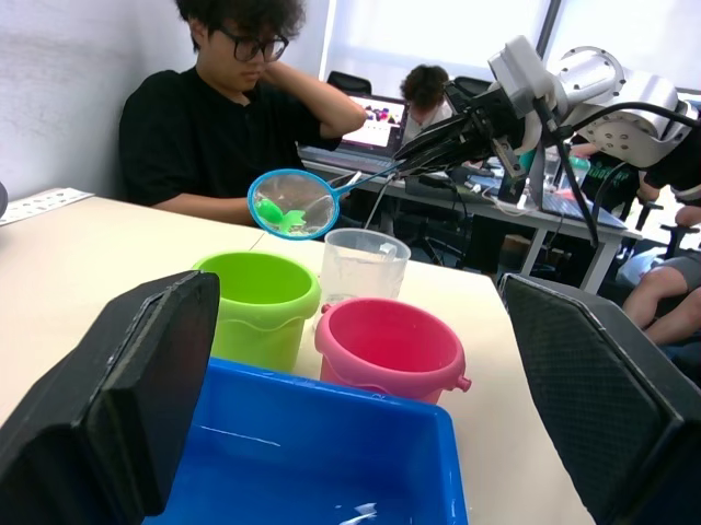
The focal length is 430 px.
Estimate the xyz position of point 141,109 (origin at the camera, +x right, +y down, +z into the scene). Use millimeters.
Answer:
(-412, -313, 856)

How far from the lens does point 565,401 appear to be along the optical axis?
2.96 inches

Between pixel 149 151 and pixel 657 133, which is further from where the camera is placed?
pixel 149 151

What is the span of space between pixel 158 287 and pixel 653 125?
1.336 feet

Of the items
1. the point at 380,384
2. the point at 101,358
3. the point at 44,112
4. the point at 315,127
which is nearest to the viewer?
the point at 101,358

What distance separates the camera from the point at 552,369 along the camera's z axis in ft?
0.261

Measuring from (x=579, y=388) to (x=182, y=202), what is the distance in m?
0.879

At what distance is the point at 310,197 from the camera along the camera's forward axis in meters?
0.455

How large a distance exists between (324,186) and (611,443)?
0.397m

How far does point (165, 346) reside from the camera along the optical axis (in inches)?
2.64

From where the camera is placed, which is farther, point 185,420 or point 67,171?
point 67,171

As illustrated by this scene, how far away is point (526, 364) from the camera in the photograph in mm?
92

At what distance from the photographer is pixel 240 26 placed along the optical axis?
0.835 metres

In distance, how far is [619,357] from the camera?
63mm

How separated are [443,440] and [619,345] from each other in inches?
8.14

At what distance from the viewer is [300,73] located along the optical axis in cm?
97.6

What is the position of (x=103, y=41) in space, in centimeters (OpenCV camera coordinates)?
(-45.6, -42.1, 79.5)

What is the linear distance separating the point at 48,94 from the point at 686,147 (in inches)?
34.53

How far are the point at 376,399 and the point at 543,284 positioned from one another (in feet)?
0.673

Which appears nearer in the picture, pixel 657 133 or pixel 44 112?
pixel 657 133

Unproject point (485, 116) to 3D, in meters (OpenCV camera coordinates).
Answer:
(0.117, -0.125, 0.358)

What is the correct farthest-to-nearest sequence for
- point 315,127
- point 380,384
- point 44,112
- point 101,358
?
point 315,127, point 44,112, point 380,384, point 101,358

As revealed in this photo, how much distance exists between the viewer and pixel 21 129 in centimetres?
67.2
